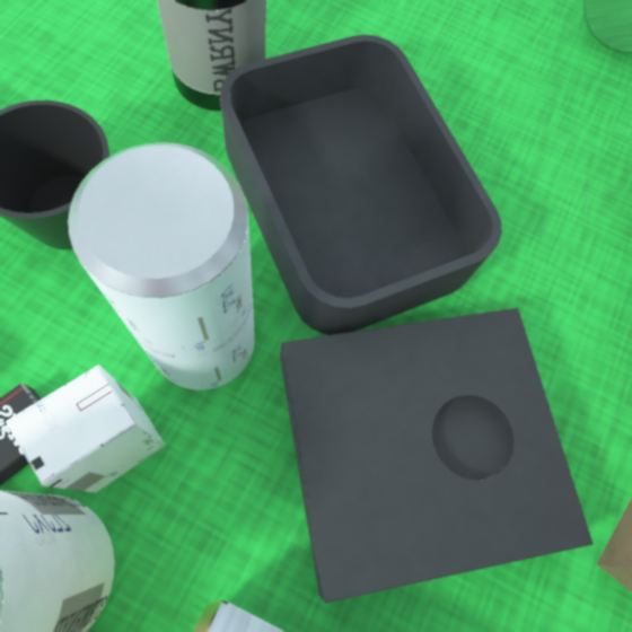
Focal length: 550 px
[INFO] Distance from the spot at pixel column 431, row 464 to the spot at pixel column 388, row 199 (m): 0.15 metres
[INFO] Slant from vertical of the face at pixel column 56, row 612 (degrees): 0°
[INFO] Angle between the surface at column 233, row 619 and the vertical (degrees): 20°
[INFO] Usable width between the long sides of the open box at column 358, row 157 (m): 0.10 metres
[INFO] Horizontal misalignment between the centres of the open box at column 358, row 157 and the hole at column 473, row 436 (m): 0.15 metres
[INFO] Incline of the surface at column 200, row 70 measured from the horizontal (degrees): 90°
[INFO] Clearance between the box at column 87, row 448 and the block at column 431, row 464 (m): 0.06 metres
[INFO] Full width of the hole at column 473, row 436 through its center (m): 0.04 metres
